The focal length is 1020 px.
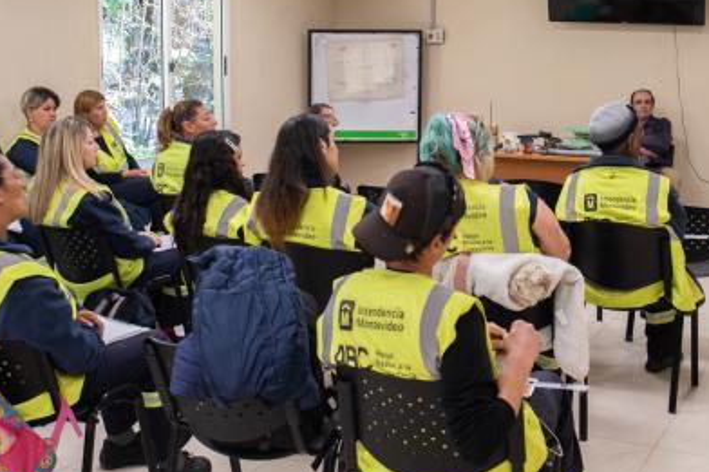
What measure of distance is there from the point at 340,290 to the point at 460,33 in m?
7.64

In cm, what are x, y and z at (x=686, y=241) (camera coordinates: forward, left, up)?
(481, -158, -2)

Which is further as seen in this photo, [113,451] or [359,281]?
[113,451]

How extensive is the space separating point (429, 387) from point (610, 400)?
2253mm

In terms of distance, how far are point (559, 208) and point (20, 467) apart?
227 centimetres

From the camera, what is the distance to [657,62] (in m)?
8.63

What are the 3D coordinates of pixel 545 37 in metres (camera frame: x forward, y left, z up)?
(9.17, -1.74, 1.82)

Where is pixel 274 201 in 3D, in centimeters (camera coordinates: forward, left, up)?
(350, 28, 12)

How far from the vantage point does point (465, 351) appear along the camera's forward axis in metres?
2.24

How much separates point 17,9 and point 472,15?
438 cm

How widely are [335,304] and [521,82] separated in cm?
734

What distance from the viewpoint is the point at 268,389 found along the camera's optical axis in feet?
8.60

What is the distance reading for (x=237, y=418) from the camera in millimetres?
2657

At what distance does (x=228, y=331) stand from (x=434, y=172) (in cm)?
71

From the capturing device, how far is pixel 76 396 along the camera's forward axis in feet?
9.98

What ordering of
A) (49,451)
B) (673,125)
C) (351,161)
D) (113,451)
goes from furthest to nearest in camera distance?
(351,161) → (673,125) → (113,451) → (49,451)

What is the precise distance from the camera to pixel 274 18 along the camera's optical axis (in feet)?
31.1

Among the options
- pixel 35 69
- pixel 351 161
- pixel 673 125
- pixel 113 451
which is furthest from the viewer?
pixel 351 161

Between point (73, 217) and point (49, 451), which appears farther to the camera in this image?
point (73, 217)

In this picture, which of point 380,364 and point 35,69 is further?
point 35,69

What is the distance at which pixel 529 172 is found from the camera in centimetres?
841

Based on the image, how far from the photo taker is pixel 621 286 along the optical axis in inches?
160

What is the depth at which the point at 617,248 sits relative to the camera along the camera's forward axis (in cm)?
403
